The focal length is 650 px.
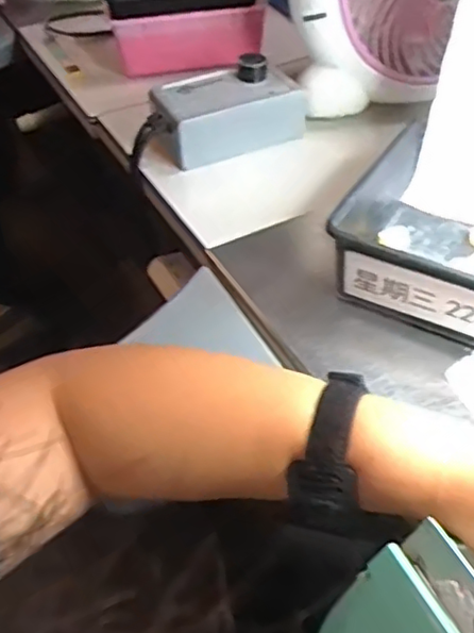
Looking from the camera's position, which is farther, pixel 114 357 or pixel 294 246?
pixel 294 246

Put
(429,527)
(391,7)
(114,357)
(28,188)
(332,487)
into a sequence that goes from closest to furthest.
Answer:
(429,527) → (332,487) → (114,357) → (391,7) → (28,188)

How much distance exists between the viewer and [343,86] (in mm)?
655

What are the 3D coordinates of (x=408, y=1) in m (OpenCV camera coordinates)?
(0.159, -0.290, 0.620)

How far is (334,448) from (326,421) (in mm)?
16

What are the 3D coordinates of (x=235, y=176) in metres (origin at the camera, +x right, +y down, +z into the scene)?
(-0.001, -0.129, 0.612)

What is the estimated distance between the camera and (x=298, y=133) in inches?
25.84

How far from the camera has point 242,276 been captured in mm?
518

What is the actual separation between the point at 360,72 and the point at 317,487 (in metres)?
0.465

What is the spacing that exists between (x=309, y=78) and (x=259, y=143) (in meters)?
0.081

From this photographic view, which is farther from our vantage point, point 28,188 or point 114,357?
point 28,188

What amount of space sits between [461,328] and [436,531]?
191 mm

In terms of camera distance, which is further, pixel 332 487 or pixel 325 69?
pixel 325 69

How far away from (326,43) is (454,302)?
0.328 metres

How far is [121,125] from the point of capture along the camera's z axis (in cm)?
72.0

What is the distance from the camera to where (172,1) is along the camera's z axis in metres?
0.700

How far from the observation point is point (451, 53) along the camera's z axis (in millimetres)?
514

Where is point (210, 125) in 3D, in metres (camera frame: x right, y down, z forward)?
(-0.024, -0.175, 0.610)

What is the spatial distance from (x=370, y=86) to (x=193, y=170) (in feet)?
0.659

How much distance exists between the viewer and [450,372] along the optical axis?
43.1 centimetres

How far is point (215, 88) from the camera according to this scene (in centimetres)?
63.2

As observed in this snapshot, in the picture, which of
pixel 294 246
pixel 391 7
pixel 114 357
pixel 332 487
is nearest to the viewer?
pixel 332 487

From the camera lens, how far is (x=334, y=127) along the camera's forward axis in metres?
0.666
